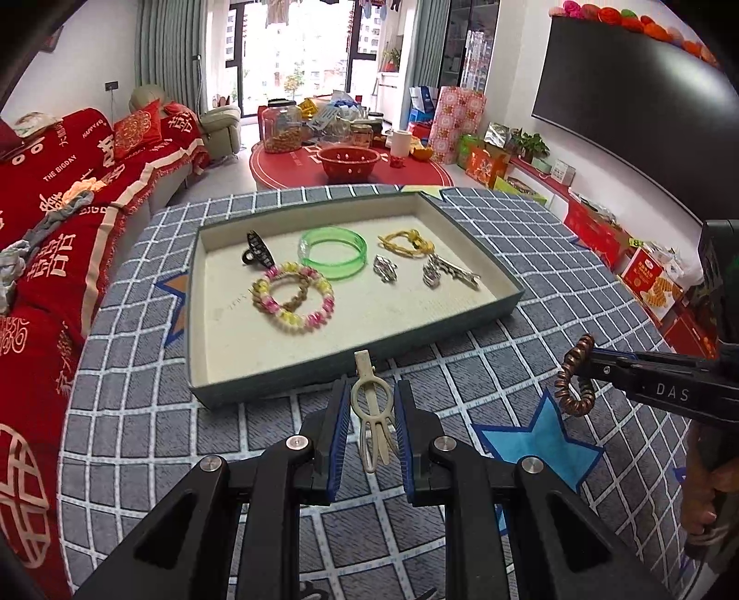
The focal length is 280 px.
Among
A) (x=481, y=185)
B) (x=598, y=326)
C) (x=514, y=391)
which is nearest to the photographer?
(x=514, y=391)

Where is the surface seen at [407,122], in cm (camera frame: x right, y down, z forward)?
(40.4, -226.2, 276.4)

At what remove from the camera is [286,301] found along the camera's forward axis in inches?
9.71

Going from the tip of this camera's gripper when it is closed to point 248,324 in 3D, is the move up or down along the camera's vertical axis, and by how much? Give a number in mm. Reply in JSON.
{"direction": "up", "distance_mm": 28}

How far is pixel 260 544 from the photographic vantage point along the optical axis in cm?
4.1

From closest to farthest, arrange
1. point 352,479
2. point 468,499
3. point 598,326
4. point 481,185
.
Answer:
point 468,499 → point 352,479 → point 598,326 → point 481,185

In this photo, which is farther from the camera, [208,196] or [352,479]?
[208,196]

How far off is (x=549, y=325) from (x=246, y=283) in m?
0.318

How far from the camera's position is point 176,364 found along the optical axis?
0.195 m

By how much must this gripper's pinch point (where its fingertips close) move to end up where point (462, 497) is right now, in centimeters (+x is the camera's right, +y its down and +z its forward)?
(2.2, 0.9, -7.4)

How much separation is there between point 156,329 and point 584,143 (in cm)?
246.0

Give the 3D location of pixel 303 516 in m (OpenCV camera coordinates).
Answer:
(-0.042, 0.121, 0.138)

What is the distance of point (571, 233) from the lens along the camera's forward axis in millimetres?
432

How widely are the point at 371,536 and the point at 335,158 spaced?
35.45 inches

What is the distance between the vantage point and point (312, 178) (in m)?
0.749

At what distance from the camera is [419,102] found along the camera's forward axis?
2390 millimetres

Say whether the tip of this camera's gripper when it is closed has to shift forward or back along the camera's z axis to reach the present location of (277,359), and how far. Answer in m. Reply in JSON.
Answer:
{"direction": "forward", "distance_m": 0.079}

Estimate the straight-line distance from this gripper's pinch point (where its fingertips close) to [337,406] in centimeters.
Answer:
3.3

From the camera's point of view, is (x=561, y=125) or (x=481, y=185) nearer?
(x=561, y=125)

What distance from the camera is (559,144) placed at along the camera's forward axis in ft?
5.264

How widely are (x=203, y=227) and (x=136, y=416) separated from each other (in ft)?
0.701

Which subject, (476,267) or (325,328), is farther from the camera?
(476,267)

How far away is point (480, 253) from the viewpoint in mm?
294

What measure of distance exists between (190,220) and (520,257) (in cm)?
48.0

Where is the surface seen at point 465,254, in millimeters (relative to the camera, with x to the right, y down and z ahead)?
(108, -72, 314)

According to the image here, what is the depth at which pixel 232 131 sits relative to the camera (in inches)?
69.36

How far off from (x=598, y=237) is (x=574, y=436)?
61.97 inches
